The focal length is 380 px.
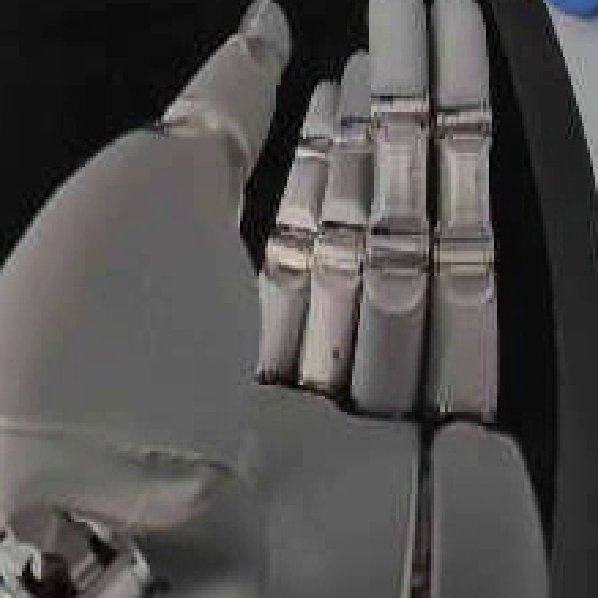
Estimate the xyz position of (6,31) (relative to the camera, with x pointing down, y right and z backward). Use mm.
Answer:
(-533, -769, -677)

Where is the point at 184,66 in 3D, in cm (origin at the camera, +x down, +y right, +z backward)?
(-35.5, -21.6, -64.0)

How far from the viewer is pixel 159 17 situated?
656 mm

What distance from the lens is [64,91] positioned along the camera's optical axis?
25.88 inches

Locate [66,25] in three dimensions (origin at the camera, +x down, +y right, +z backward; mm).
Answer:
(-501, -546, -670)

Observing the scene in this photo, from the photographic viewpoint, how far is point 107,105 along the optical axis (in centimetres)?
65.0

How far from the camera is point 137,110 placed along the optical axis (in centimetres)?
64.2

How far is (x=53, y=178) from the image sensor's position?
641 millimetres

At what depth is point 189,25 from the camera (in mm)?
650

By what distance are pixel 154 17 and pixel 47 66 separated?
0.938 ft

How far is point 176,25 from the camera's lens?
0.652 meters

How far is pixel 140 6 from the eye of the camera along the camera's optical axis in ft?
2.168

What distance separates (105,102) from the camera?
650 millimetres

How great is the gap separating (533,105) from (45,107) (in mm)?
875
